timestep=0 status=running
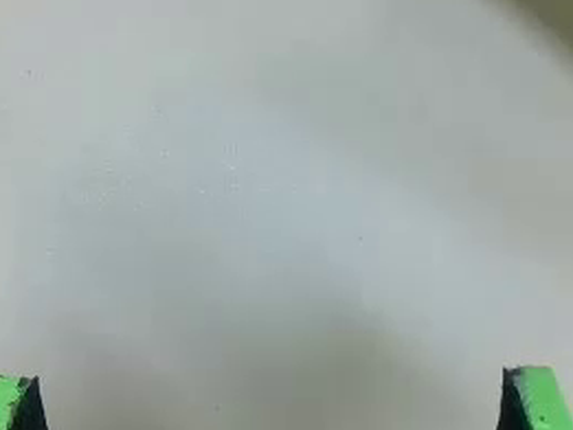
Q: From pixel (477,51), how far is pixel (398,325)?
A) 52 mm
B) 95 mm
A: B
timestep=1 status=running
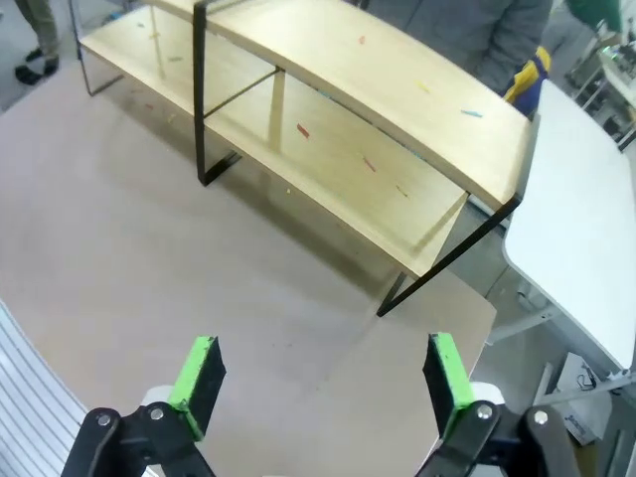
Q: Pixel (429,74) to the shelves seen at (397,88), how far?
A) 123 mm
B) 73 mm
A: B
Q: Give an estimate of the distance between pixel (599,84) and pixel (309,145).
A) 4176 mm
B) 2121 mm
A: A
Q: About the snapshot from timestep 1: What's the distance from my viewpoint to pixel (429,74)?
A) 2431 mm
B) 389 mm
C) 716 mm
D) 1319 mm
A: B
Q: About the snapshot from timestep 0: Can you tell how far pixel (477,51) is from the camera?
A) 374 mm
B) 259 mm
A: B
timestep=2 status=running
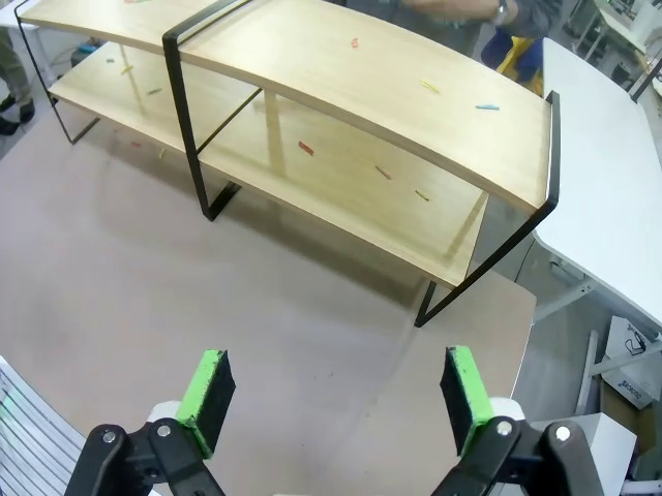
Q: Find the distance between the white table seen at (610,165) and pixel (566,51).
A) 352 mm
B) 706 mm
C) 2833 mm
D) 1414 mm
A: B
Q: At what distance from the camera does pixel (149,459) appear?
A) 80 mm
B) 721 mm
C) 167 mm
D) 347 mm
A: A
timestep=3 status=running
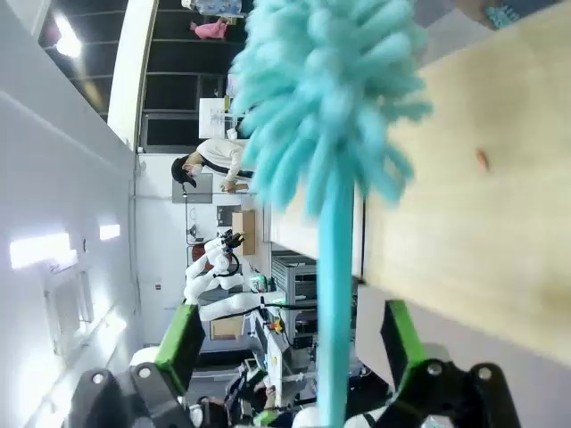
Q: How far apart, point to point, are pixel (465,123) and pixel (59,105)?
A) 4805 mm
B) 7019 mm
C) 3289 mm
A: C
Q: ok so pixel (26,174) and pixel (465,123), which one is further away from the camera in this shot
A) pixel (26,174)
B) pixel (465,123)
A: A
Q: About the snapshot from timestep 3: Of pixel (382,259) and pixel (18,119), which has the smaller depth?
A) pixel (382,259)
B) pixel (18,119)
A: A
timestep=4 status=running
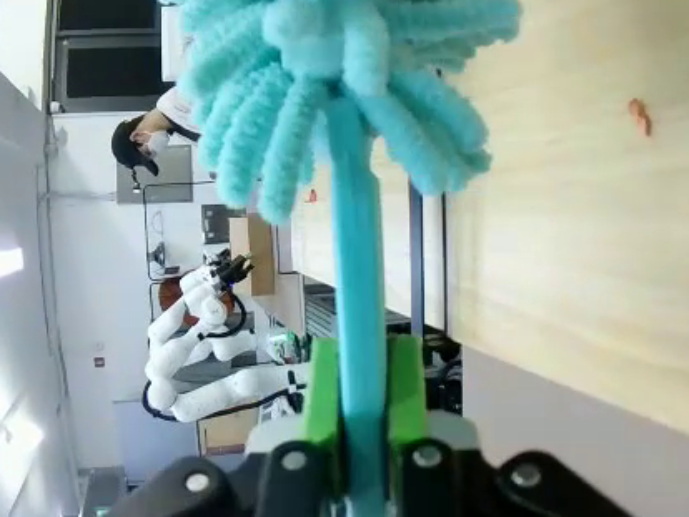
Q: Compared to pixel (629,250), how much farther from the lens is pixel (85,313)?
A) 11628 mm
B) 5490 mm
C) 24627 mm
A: B
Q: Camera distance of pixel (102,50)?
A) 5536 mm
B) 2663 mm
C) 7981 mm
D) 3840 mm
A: A
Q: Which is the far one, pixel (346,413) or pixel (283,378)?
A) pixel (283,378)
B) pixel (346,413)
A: A
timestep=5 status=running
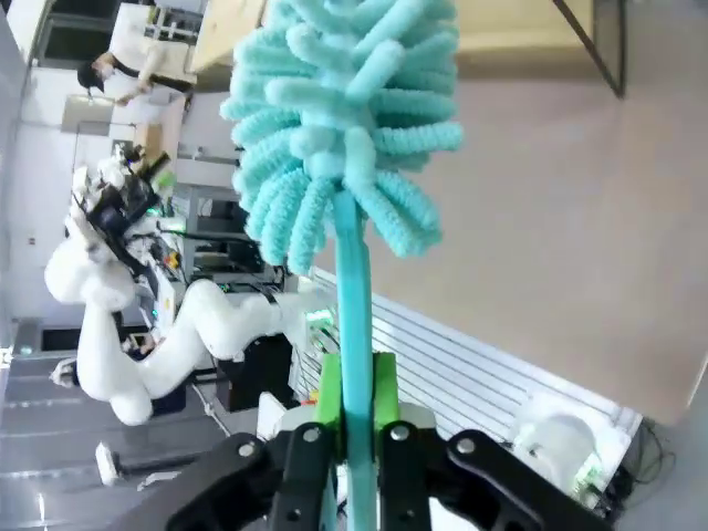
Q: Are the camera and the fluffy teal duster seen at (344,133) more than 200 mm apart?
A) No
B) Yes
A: A
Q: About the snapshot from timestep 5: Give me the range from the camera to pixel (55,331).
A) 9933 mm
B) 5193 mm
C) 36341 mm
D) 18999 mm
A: B
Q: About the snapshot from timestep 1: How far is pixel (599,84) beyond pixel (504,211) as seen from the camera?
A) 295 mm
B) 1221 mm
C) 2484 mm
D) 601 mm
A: C
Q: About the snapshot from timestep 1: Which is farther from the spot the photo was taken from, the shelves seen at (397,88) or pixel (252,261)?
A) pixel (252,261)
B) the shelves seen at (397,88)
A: A
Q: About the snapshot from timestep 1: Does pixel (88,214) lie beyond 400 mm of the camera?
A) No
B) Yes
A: B
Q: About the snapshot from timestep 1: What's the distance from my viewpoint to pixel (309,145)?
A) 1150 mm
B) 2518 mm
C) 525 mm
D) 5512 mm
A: C
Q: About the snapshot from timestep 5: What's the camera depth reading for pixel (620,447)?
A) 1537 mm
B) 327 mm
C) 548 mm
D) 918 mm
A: C
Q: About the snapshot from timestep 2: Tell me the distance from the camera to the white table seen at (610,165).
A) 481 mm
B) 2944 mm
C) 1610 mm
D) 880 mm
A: D
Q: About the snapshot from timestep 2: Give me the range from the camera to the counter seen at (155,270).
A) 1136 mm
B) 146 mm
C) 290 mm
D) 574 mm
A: D
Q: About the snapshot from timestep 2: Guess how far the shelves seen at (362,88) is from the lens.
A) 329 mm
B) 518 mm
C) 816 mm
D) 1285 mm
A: A
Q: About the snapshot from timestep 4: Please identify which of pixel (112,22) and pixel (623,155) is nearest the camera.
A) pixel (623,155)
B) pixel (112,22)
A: A
